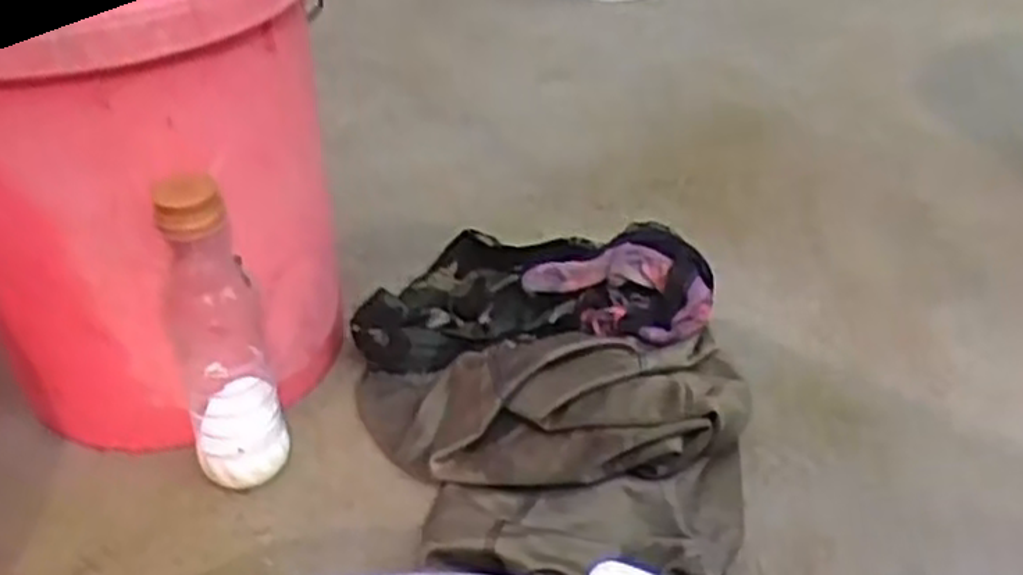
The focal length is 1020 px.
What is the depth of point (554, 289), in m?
0.852
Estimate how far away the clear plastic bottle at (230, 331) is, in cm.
70.1
